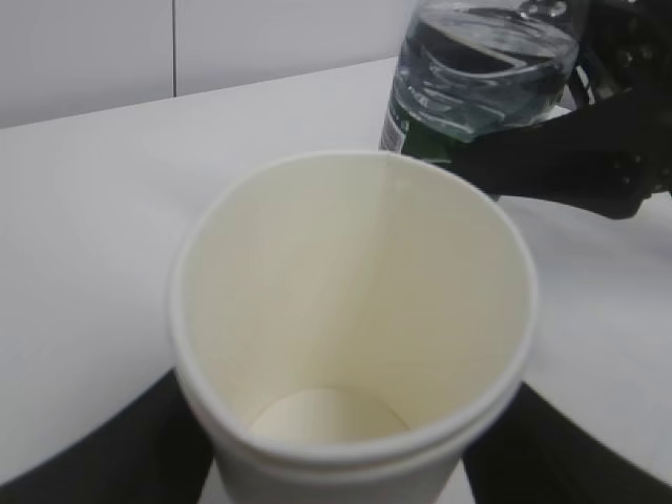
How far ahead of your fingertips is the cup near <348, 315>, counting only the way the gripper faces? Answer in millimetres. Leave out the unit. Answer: 24
